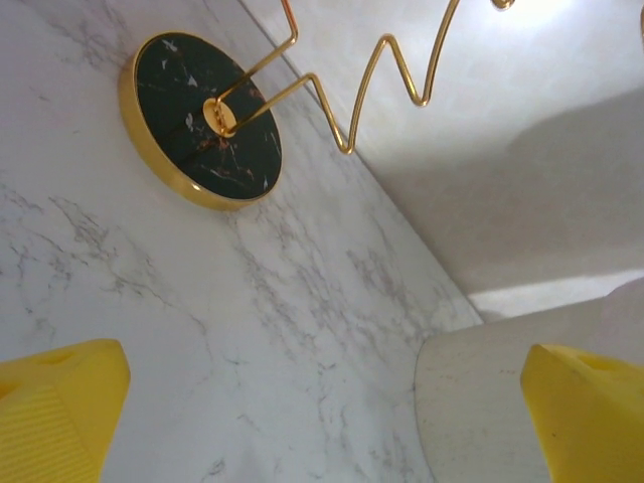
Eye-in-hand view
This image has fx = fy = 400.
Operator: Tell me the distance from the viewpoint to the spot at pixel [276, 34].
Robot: It's 47 cm away.
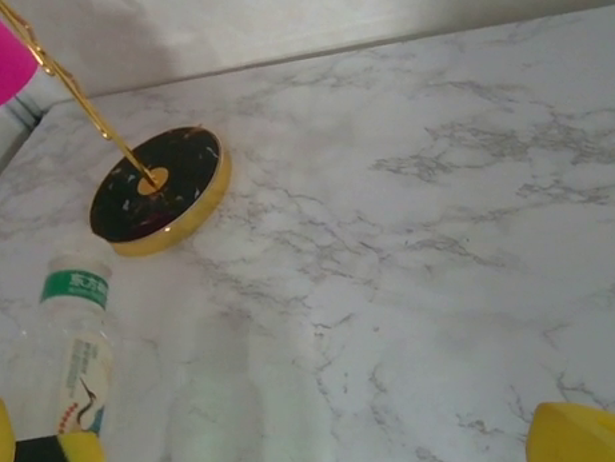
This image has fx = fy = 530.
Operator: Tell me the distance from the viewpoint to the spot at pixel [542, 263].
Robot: It's 33 cm away.
